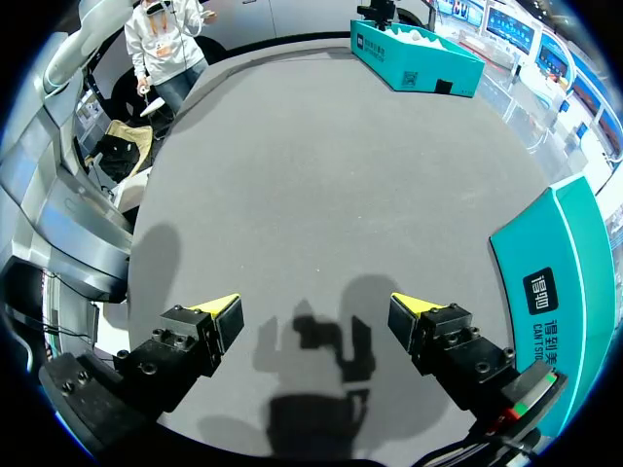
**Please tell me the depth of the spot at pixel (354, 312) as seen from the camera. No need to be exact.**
216 mm

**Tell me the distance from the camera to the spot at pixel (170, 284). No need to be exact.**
246 mm

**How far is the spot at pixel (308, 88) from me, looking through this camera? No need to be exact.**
434 mm

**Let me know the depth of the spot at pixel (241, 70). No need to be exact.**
560 mm

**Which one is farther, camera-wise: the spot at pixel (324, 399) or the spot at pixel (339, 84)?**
the spot at pixel (339, 84)

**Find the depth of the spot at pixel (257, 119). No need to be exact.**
389 mm

